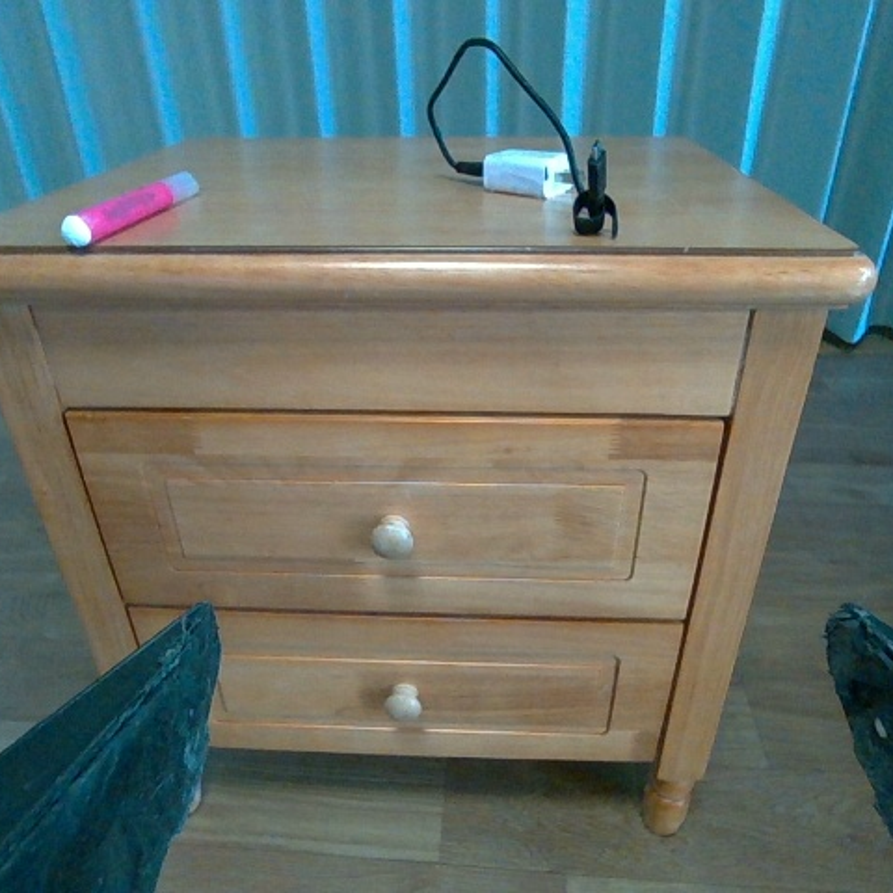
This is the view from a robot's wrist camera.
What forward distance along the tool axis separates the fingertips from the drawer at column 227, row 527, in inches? 12.3
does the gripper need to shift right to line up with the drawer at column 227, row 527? No.
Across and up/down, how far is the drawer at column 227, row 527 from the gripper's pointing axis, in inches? left by 5.9; down by 8.2
